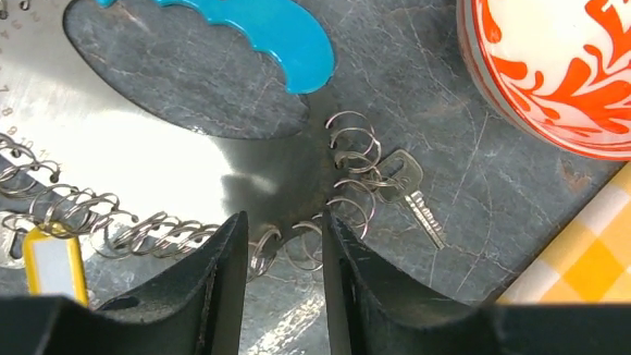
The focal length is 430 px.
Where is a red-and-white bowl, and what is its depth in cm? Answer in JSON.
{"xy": [555, 26], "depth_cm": 19.4}
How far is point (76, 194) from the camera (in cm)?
18.4
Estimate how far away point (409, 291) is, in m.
0.085
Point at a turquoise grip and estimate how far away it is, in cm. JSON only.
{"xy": [212, 10], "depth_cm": 18.8}
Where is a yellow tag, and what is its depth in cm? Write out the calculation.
Location: (53, 260)
Opposite edges: (26, 272), (81, 264)
Span in the image = sqrt((81 - 26)**2 + (272 - 264)**2) = 56 px
Actual span ~ 2.3 cm
Depth = focal length * actual span / span in the image = 430 * 2.3 / 56 = 17.7 cm
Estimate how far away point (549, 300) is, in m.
0.208
